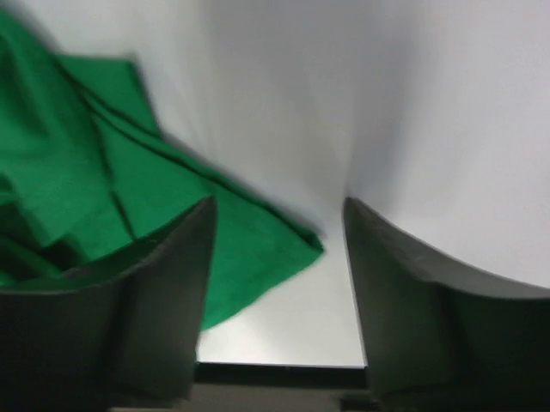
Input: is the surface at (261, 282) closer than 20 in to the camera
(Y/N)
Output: Y.
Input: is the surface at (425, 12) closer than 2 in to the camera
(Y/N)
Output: N.
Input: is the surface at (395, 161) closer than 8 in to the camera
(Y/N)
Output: Y.
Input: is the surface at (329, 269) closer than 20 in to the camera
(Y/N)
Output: Y.
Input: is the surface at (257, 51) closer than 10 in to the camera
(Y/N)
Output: Y.
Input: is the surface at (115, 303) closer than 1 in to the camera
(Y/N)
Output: N.
